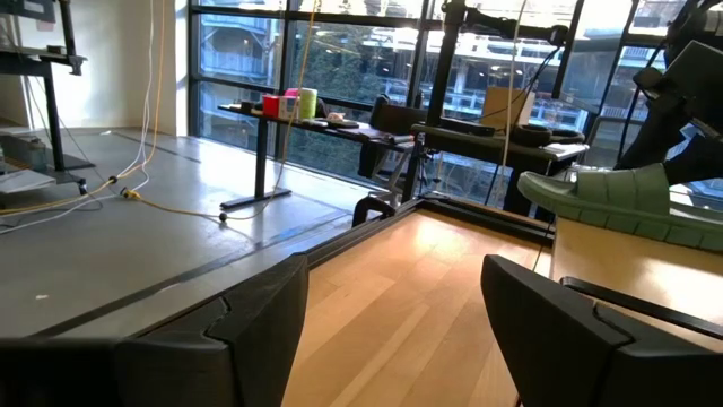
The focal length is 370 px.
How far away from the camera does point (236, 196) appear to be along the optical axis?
9.952ft

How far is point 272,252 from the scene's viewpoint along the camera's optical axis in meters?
2.223

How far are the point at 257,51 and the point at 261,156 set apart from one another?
5.888 feet

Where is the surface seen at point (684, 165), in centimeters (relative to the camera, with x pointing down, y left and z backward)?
(-4.2, -31.9, -36.2)

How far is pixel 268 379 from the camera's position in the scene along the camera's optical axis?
7.4 cm

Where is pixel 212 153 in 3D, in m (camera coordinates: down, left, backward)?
(-0.619, 1.742, -4.183)

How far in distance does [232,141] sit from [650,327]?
15.742 feet

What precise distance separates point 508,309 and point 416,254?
510mm

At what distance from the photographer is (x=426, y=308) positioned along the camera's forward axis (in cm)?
45.6

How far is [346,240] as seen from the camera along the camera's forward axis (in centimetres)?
57.3

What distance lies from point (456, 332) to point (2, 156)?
11.000ft

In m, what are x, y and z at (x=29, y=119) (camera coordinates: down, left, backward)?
(-0.808, 3.079, -3.329)

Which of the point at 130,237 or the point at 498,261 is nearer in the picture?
the point at 498,261

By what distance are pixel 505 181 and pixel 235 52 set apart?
406.3 cm

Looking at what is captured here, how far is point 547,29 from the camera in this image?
1.103m

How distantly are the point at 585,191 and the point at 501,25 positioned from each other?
938 mm

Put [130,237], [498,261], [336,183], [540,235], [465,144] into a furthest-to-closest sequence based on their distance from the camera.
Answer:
[336,183], [130,237], [465,144], [540,235], [498,261]

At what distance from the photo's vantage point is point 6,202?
232.0 cm

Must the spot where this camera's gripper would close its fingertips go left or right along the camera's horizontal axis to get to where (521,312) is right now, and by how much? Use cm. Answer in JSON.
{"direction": "right", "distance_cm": 2.6}

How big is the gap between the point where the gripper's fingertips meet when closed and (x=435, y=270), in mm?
460

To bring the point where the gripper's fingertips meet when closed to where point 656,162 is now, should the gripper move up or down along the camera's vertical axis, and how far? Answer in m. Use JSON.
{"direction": "up", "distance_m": 0.069}

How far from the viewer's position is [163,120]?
4.618 meters

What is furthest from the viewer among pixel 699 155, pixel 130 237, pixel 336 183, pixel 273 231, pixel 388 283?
pixel 336 183

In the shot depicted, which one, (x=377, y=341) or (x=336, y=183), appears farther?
(x=336, y=183)

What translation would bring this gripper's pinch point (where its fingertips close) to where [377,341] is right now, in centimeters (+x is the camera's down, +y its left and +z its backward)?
(12.1, -0.4, -27.1)

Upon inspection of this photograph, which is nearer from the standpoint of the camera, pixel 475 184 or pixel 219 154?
pixel 475 184

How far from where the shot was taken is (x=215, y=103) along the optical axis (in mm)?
4498
